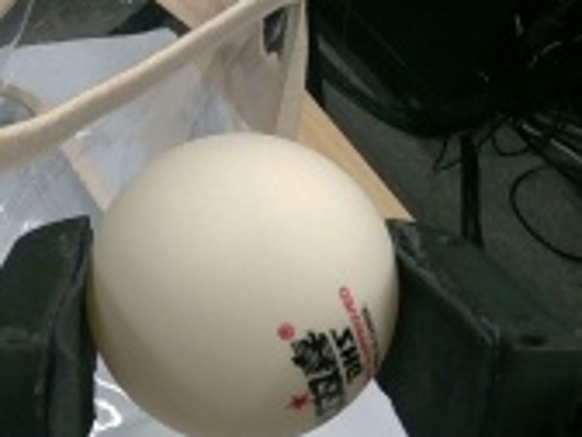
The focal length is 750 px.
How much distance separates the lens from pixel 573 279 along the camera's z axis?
1600 millimetres

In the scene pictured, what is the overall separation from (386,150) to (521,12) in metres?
0.379

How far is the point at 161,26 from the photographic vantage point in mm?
538

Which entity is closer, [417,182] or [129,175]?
[129,175]

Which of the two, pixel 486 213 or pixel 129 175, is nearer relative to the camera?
pixel 129 175

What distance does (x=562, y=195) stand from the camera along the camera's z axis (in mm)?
1770

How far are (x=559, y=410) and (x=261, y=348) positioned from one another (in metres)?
0.028

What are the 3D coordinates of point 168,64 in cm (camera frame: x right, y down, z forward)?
(-3.0, -3.7, 17.9)

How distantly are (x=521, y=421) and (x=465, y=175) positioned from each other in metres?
1.647

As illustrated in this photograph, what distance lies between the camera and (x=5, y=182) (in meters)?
0.399

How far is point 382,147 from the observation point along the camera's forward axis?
5.440 ft

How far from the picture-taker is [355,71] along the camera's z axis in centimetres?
172.1

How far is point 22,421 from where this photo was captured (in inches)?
2.61

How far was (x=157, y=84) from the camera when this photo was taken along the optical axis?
0.177 m

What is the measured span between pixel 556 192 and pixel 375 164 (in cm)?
43.7

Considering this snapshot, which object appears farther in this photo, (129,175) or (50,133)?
(129,175)

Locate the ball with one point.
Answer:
[244, 289]

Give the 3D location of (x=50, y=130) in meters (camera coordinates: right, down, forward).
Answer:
(-0.049, -0.018, 0.147)
